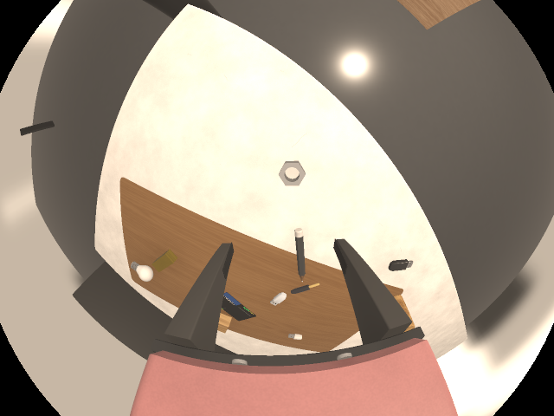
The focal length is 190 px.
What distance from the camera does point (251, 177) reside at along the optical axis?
0.219 m

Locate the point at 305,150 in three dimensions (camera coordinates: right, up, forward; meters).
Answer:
(0.031, 0.064, 0.199)

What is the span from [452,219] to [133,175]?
5.899ft

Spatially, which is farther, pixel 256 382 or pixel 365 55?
pixel 365 55

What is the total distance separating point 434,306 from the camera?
0.296 metres

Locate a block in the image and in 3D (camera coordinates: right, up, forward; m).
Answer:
[164,261], at (-0.197, -0.093, 0.277)

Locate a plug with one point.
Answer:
(303, 289)

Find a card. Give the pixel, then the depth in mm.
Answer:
(235, 308), 328 mm

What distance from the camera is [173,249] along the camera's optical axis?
11.12 inches

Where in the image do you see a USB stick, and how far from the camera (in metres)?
[400,264], 0.240 metres

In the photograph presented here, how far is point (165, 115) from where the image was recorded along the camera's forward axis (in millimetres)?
194

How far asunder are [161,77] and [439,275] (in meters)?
0.574

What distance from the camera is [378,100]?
0.798 m

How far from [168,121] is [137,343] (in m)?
0.654

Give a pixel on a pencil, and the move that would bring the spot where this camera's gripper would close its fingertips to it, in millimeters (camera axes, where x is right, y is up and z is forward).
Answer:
(300,252), offset (27, -34, 122)

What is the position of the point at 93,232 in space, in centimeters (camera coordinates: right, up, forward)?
(-229.9, -31.0, 152.0)

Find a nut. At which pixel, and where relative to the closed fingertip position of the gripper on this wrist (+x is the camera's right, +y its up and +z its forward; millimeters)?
[292,180], offset (12, 56, 86)

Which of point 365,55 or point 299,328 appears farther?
point 365,55

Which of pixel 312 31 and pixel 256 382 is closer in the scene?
pixel 256 382

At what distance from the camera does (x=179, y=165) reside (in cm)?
22.1

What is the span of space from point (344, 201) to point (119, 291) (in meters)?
0.739

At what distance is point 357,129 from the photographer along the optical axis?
18.2 centimetres

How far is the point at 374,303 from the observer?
0.062 m
